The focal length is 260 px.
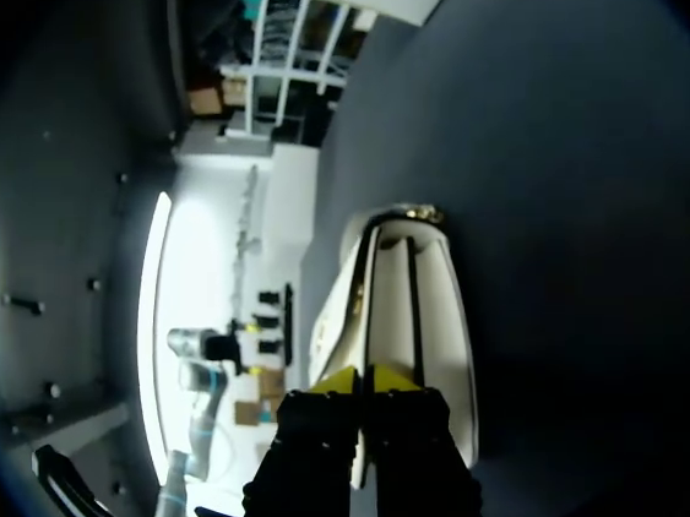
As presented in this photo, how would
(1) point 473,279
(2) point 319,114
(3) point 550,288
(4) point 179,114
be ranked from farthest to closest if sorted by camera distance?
1. (4) point 179,114
2. (2) point 319,114
3. (1) point 473,279
4. (3) point 550,288

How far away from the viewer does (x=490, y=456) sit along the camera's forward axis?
87 millimetres

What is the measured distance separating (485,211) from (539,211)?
0.116 feet

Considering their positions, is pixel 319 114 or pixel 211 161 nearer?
pixel 319 114

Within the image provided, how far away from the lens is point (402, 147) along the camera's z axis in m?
0.223

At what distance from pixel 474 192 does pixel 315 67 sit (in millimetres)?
3165

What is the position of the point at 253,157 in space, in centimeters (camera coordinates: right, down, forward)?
(-128.3, -139.7, 326.1)

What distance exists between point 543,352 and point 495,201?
77mm

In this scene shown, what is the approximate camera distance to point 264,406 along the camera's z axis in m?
2.428

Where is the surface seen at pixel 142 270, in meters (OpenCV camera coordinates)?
(-2.484, 0.118, 2.480)

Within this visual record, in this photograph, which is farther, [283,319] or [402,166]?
[283,319]

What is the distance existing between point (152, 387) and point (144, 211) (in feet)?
7.654

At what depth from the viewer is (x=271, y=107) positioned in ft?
10.621

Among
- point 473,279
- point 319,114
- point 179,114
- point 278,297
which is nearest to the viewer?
point 473,279

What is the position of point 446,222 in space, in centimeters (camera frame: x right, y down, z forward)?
(6.3, -2.3, 15.3)

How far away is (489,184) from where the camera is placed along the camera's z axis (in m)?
0.118

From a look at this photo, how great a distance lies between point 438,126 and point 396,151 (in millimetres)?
72

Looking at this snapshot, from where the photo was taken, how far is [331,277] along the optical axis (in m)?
0.456

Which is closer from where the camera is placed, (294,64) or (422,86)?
(422,86)

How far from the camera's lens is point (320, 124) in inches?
78.60

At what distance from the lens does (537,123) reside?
0.084 meters

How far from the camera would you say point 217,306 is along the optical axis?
284.3 cm

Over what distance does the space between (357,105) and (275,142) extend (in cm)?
287.7
